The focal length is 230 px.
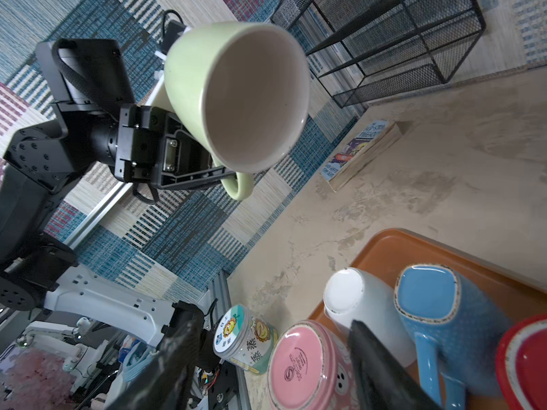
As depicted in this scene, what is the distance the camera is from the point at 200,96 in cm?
11.8

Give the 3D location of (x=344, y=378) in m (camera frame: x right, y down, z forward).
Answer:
(0.063, 0.144, 0.206)

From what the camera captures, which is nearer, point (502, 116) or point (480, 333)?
point (480, 333)

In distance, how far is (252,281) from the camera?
61.6 cm

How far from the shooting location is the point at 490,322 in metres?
0.172

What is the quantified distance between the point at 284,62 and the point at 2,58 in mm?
779

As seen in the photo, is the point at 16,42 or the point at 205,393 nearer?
the point at 205,393

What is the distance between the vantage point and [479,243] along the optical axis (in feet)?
0.935

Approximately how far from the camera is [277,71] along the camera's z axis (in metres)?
0.144

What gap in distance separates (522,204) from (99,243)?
35.85 inches

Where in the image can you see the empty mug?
(234, 96)

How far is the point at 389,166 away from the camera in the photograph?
500 millimetres

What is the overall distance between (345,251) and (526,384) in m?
0.301

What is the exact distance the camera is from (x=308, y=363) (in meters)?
0.220

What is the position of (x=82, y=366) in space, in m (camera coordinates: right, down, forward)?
(-0.865, 0.682, 1.051)

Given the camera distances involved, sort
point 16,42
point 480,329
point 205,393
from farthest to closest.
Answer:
point 16,42
point 205,393
point 480,329

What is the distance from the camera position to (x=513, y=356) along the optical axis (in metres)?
0.149

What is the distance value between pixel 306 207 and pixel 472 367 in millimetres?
484
